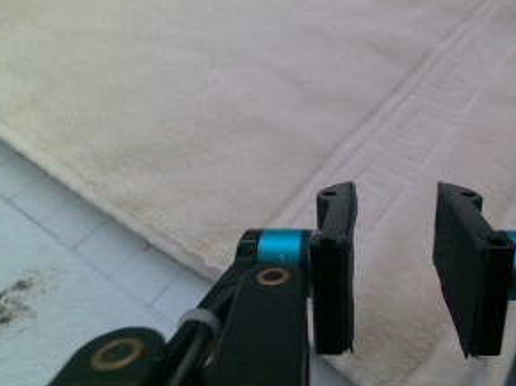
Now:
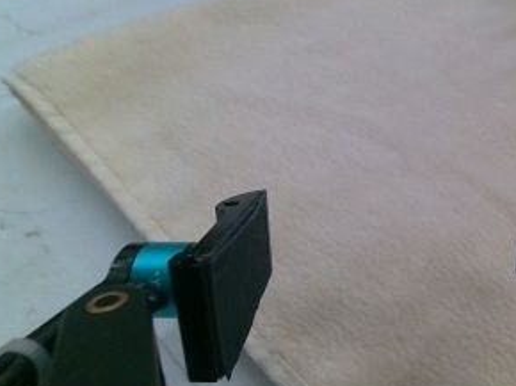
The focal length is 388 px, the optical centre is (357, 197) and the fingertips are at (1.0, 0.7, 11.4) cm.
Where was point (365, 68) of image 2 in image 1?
[193, 1]
